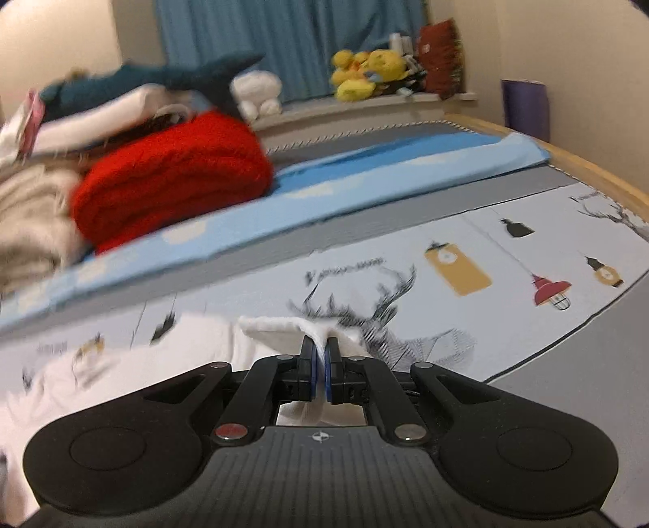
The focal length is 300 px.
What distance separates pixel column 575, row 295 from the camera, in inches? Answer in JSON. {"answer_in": 11.7}
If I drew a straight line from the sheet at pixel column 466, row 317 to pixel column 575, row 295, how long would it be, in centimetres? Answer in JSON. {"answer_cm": 17.2}
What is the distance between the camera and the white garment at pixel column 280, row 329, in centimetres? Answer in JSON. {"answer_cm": 16.3}
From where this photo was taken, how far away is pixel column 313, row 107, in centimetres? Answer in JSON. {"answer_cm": 115.6}
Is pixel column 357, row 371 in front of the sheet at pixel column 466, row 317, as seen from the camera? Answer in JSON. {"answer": true}
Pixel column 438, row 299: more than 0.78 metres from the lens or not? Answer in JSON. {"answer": false}
